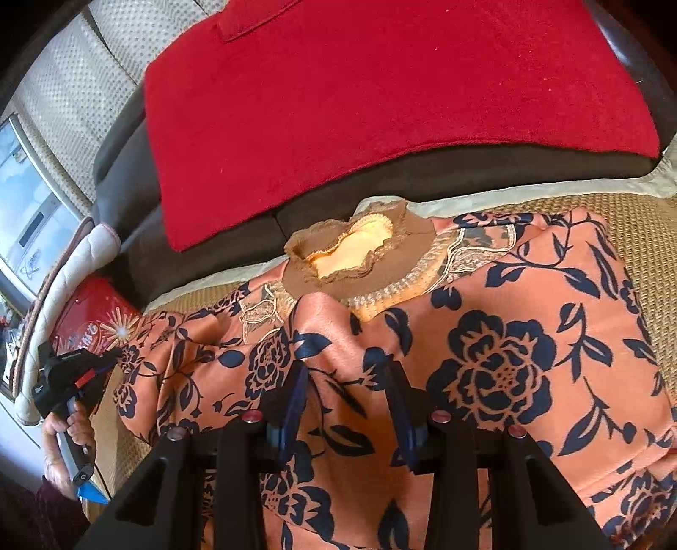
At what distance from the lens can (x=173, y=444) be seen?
2.16 inches

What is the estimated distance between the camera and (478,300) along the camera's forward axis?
15.1 centimetres

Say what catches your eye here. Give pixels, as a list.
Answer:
- red cloth [359,118]
- sofa [424,177]
- red bag [93,322]

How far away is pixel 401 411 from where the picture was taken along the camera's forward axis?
8.2cm

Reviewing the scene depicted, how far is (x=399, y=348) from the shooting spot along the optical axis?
0.158 metres

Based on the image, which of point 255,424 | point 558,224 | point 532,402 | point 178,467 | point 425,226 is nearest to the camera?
point 178,467

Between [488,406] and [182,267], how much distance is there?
58.7 centimetres

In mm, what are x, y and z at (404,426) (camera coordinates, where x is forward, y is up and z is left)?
(75, -42, -20)

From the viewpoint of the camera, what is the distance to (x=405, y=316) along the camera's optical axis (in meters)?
0.169

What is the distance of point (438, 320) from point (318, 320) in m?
0.076

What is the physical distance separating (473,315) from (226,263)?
44.6 centimetres

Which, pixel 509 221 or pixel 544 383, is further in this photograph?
pixel 509 221

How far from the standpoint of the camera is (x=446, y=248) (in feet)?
0.640

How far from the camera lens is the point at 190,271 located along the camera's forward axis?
497mm

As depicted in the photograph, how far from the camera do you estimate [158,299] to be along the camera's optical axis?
22.32 inches

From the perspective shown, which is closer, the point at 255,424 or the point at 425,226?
the point at 255,424

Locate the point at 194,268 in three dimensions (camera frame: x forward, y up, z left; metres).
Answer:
(0.490, 0.058, 0.316)

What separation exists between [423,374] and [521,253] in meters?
0.110
